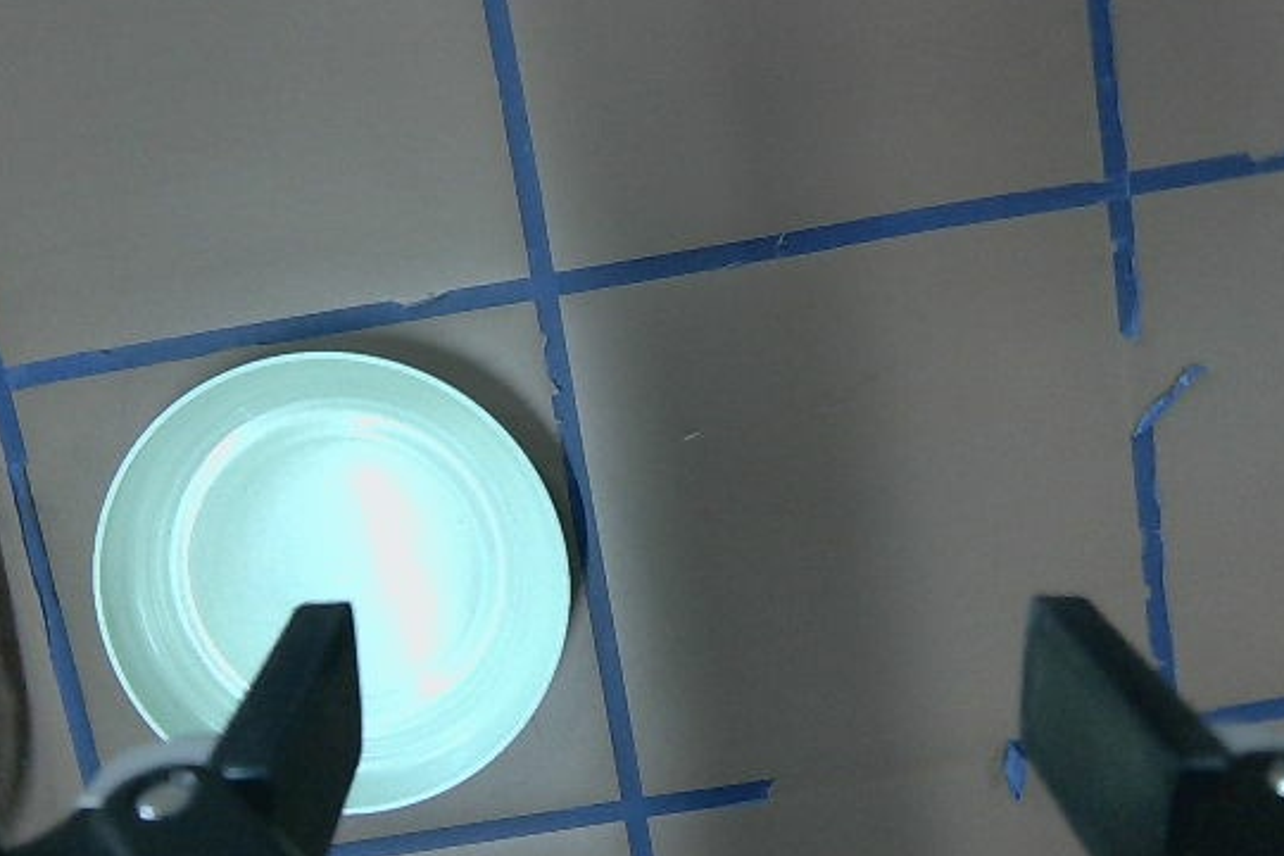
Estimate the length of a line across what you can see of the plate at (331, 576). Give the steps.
Real size ≈ 19.8 cm
Edges: (112, 478), (556, 666)
Size in pixels = √((556 - 112)² + (666 - 478)²) = 482 px
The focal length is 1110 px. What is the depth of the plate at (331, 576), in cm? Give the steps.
Distance from the camera = focal length · real size / size in pixels = 1110 · 19.8 / 482 = 45.6 cm
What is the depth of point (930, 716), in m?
0.49
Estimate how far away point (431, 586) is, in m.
0.48
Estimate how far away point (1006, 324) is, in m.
0.46
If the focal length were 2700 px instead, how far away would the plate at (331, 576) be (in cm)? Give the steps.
Distance from the camera = focal length · real size / size in pixels = 2700 · 19.8 / 482 = 110.9 cm
